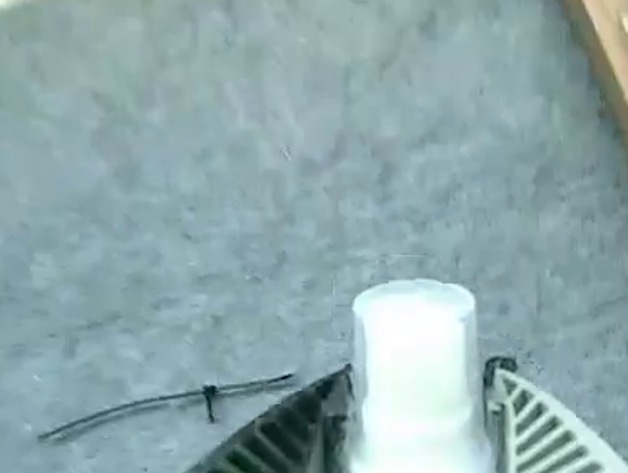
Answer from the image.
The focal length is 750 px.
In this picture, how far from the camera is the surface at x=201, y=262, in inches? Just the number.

11.3

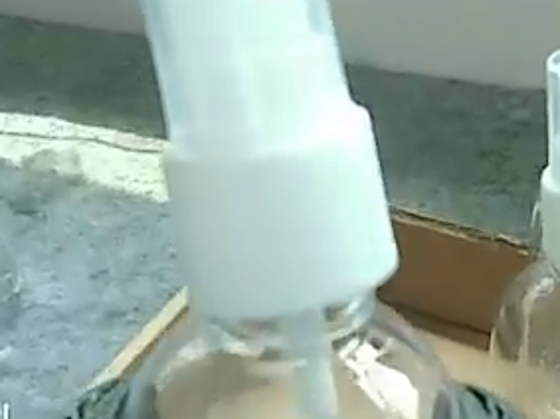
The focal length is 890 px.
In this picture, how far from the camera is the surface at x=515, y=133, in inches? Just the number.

16.9

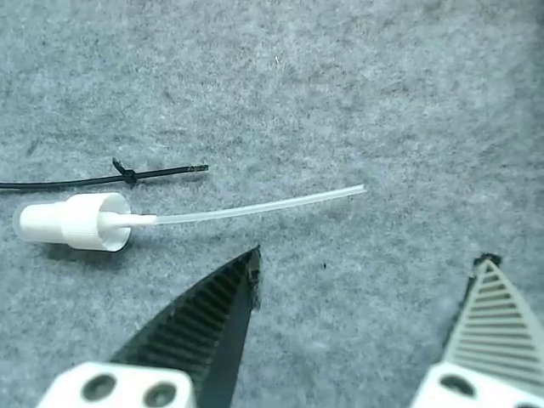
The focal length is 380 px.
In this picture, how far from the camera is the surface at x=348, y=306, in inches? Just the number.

5.6

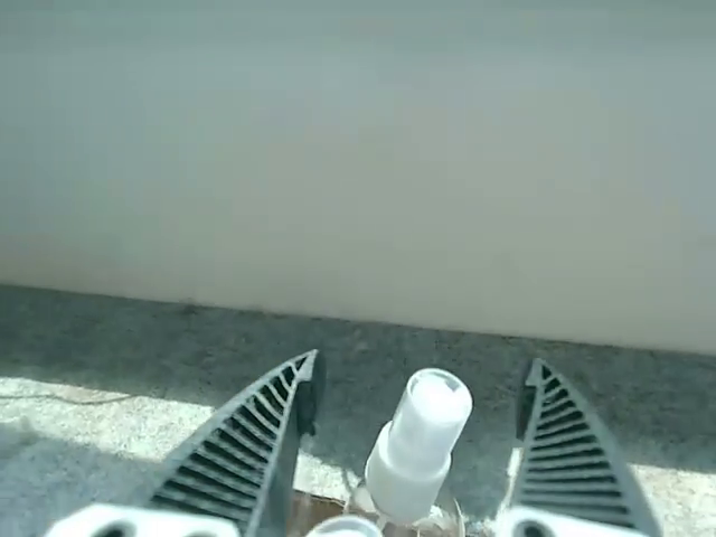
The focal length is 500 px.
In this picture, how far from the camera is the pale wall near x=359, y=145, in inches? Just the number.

13.1

